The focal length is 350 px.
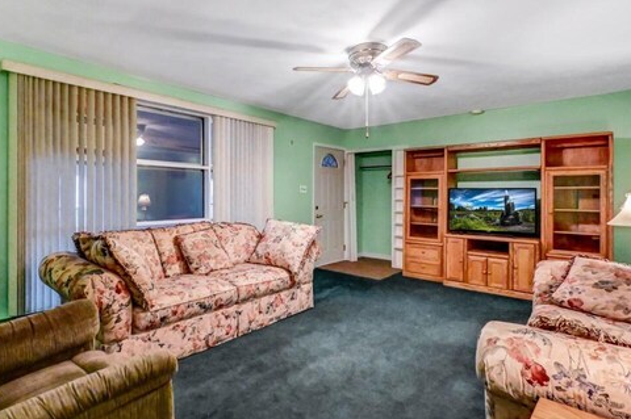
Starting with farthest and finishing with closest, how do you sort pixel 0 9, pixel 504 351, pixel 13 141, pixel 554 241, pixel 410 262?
pixel 410 262
pixel 554 241
pixel 13 141
pixel 0 9
pixel 504 351

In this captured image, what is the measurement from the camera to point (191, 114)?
3980 mm

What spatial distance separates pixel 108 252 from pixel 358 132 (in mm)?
4795

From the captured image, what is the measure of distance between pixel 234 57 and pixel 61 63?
1542 millimetres

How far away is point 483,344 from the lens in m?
1.49

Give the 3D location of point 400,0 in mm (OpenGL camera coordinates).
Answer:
(501, 1269, -2117)

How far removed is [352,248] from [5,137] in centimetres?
533

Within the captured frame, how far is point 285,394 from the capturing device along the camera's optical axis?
228 centimetres

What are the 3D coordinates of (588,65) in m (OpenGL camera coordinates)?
(2.43, 1.32, -3.41)

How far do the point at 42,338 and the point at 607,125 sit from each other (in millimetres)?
5613

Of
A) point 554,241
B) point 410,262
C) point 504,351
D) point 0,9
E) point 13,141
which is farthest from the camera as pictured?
point 410,262

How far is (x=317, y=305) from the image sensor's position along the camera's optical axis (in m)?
4.03

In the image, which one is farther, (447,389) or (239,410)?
(447,389)

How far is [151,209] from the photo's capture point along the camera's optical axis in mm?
3748

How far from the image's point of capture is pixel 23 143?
257cm

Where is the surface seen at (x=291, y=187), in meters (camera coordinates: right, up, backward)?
(-0.40, 0.35, -5.36)

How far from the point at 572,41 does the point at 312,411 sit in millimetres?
3240

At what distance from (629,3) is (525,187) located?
9.84 feet

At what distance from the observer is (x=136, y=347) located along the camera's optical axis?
2429 mm

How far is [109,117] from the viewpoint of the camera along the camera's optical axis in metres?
3.09

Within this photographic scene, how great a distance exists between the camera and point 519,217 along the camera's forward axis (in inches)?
188

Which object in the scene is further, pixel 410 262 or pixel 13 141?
pixel 410 262
